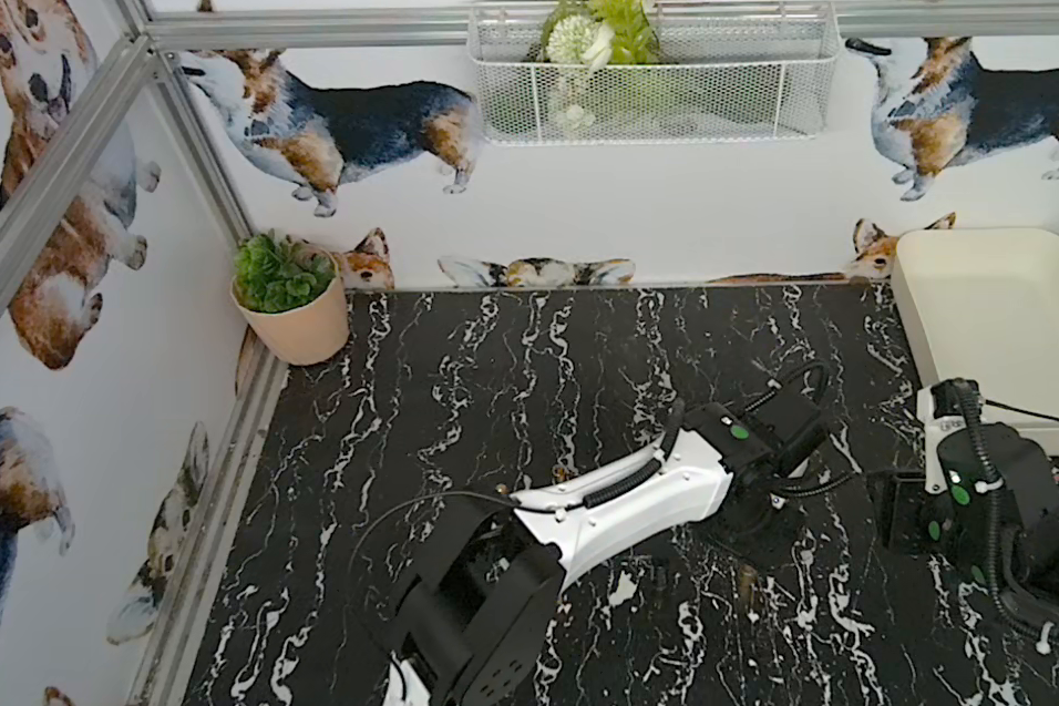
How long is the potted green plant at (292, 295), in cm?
18.2
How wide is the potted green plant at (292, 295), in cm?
13.0
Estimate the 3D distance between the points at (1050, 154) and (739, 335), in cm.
48.4
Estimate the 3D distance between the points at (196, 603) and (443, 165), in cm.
61.8
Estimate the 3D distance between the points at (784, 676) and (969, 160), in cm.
71.9
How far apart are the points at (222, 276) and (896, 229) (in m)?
0.951
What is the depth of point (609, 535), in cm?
56.4
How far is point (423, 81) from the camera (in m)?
1.014
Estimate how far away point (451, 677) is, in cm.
52.4
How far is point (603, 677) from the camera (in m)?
0.874
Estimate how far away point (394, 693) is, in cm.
57.4
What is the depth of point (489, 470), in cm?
104.7
